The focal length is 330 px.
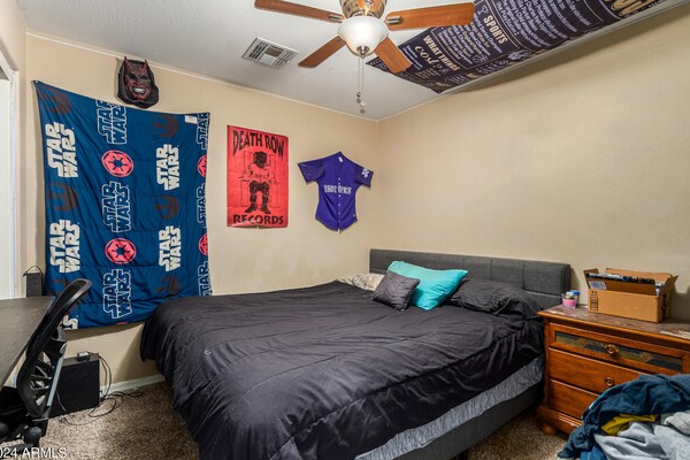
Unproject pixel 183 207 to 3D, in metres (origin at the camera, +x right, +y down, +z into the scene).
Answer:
(-1.41, -0.20, 2.93)

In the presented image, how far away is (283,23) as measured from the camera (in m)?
2.24

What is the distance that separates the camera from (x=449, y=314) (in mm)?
2339

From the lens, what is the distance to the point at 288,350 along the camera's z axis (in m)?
1.63

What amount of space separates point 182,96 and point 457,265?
2924 mm

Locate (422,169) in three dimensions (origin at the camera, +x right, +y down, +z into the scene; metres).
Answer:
(0.85, -0.66, 3.58)

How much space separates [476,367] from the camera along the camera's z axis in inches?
69.7

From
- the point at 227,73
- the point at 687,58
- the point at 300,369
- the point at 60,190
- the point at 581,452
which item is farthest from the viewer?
the point at 227,73

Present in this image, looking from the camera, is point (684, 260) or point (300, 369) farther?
point (684, 260)

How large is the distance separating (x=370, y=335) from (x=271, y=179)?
2.12 meters

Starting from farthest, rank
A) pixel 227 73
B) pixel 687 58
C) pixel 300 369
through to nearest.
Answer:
pixel 227 73
pixel 687 58
pixel 300 369

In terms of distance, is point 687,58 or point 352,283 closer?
point 687,58

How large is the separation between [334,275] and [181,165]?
6.42 feet

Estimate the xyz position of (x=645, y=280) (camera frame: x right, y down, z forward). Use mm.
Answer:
(1707, 283, 1821)

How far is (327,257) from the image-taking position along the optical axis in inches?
151

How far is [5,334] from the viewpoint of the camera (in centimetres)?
136

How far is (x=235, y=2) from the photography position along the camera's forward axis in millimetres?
2061

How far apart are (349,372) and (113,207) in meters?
2.34

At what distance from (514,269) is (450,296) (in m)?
0.57

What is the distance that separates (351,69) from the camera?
2838 mm

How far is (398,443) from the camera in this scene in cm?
142

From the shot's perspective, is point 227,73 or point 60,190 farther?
point 227,73

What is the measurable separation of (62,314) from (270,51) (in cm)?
220
